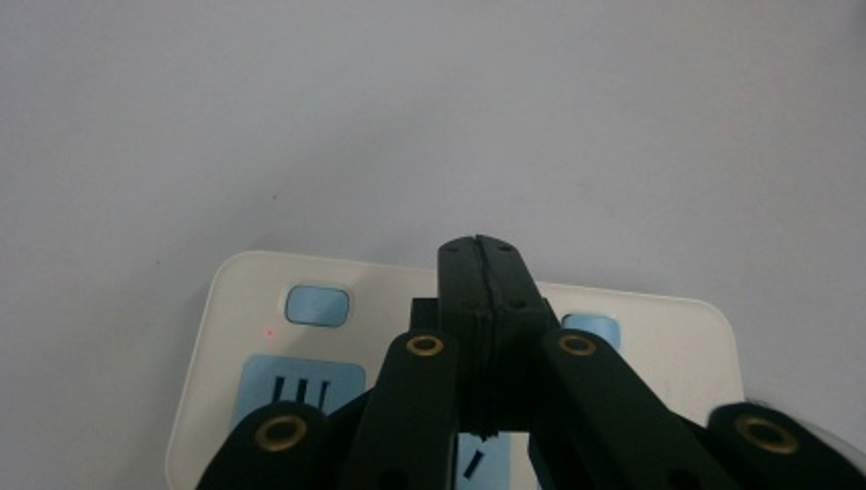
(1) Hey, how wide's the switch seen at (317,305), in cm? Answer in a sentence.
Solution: The span of the switch seen at (317,305) from edge to edge is 1.2 cm.
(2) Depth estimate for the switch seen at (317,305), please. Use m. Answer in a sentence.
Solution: The estimated depth of the switch seen at (317,305) from the camera is 0.138 m.
